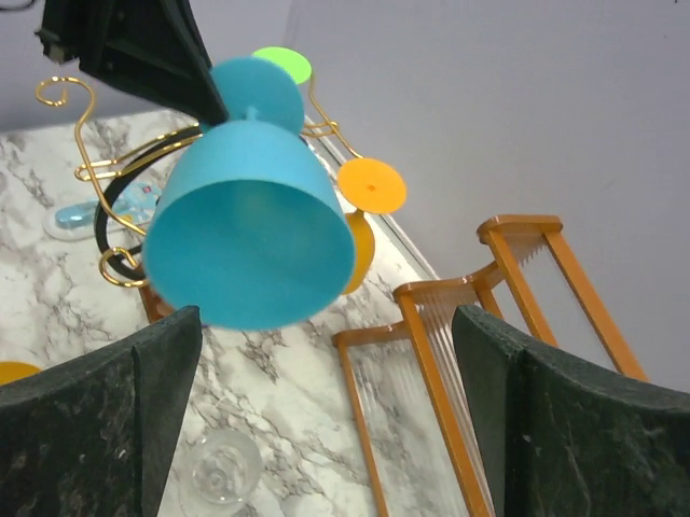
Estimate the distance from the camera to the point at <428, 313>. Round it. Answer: 57 cm
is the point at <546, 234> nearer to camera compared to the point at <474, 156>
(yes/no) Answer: yes
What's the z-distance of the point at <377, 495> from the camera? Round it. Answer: 52 cm
